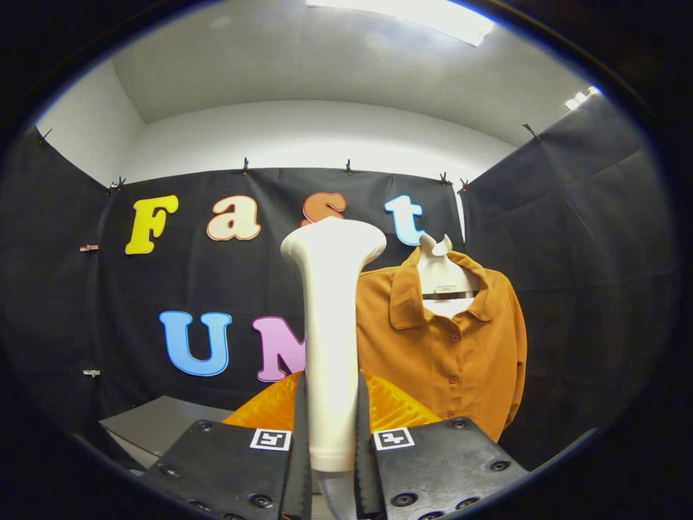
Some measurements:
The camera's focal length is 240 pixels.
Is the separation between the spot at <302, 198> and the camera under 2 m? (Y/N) Y
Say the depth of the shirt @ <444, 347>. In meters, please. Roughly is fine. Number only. 0.35
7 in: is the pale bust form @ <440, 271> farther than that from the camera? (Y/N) Y
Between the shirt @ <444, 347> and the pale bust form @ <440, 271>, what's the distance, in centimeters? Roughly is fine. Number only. 16
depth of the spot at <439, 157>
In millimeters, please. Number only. 1325
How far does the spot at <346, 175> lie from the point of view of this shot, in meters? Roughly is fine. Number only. 1.09
